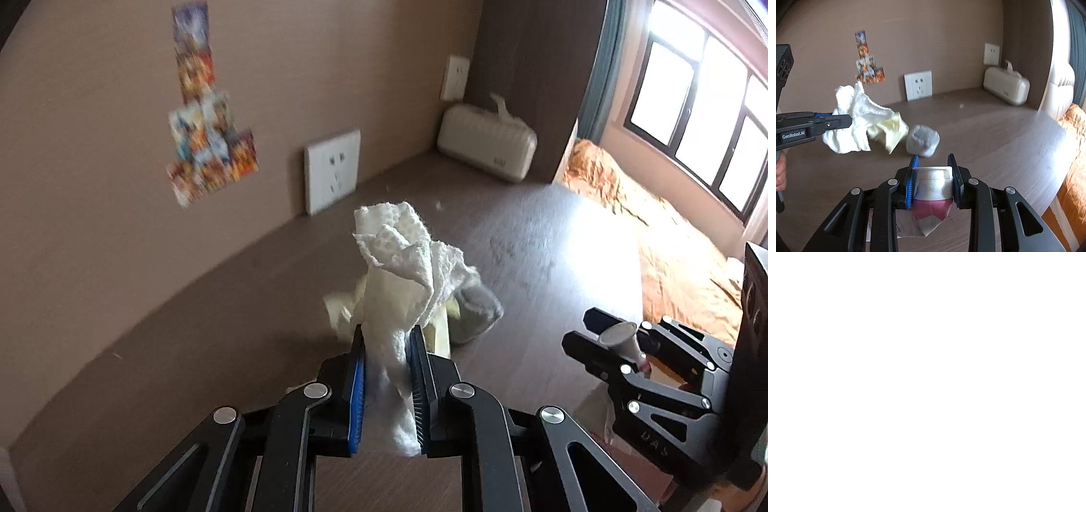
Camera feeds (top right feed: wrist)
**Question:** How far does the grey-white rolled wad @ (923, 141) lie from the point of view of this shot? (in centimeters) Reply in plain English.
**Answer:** 19.0cm, roughly.

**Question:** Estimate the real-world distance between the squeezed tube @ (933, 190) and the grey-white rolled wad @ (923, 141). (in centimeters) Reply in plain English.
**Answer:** Roughly 11.6cm in a straight line.

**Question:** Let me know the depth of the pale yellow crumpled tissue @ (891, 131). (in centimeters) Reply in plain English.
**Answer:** It's about 19.2cm away.

